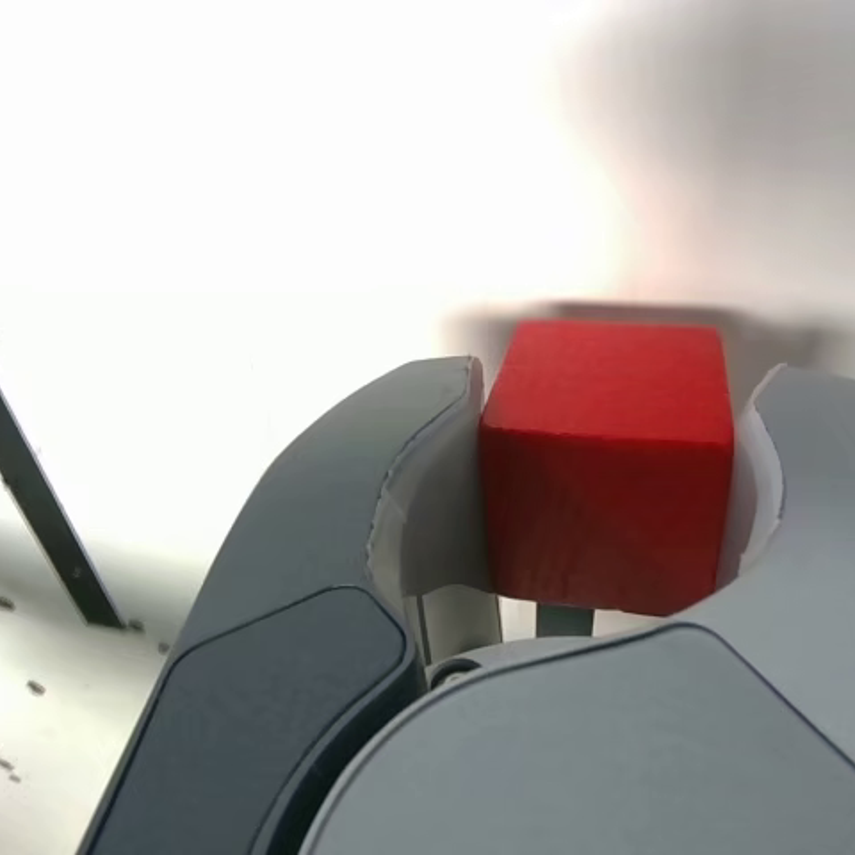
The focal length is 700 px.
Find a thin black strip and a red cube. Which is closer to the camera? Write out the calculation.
Thin black strip: pixel (16, 471), depth: about 23.9 cm
Red cube: pixel (610, 456), depth: about 10.5 cm
Comparison: 10.5 < 23.9
Closer: red cube
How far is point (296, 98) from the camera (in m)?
0.14
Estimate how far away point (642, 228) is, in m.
0.14
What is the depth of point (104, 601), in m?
0.28
